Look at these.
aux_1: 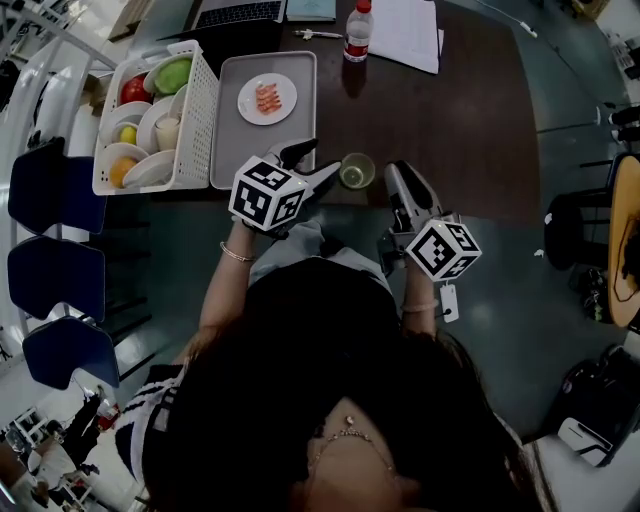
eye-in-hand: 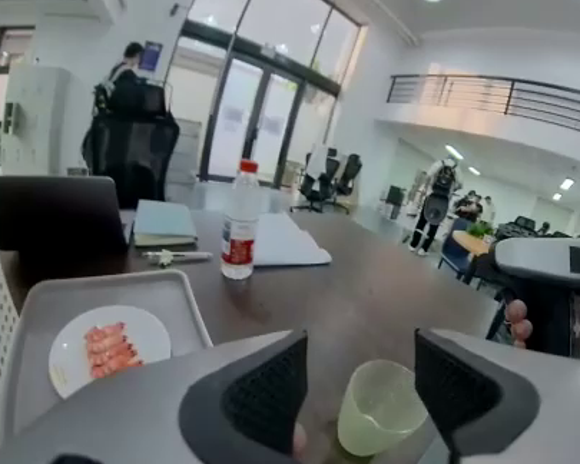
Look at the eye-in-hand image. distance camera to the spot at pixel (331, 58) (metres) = 3.9
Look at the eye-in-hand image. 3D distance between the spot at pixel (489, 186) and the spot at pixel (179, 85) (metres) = 6.6
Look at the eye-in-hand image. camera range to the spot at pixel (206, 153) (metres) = 3.9
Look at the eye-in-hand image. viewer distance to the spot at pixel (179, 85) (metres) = 3.2
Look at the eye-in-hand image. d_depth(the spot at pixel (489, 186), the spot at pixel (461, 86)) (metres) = 0.7
